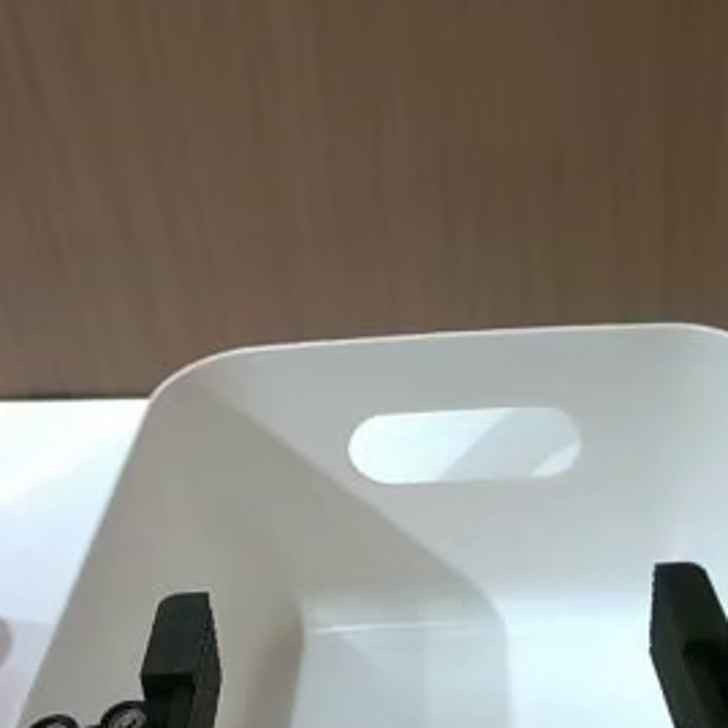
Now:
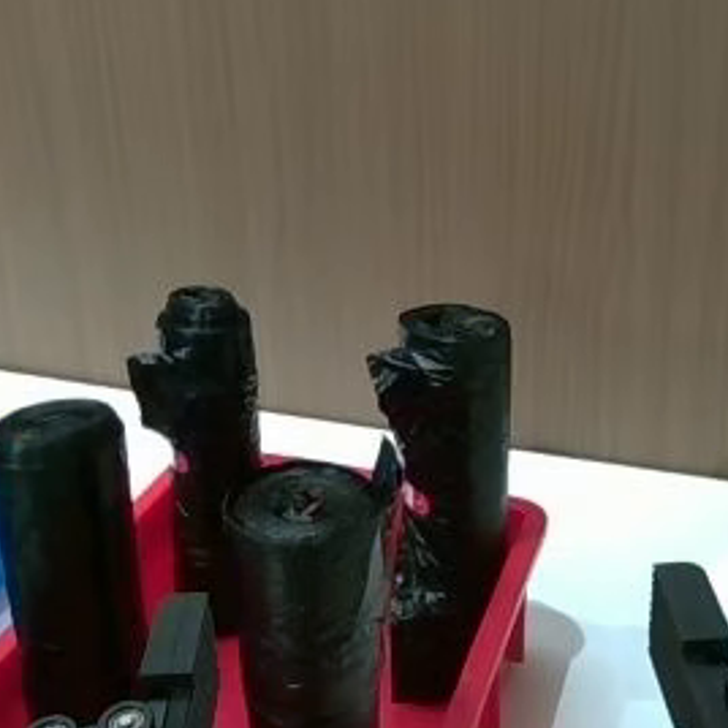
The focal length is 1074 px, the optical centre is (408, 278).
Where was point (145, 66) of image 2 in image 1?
out of view
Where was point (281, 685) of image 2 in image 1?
out of view
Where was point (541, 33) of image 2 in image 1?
out of view
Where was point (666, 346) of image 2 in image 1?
[137, 256]
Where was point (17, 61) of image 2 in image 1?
out of view
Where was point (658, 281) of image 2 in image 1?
[104, 181]
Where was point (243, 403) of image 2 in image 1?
out of view
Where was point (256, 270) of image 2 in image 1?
out of view
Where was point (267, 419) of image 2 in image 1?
out of view
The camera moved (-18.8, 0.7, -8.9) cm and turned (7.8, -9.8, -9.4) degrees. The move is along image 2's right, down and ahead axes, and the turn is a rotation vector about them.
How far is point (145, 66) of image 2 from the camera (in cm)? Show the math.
Same point in image 1: out of view, so can't triangulate
Estimated depth: about 64.2 cm
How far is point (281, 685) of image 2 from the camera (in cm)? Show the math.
Same point in image 1: out of view, so can't triangulate
Estimated depth: about 30.5 cm
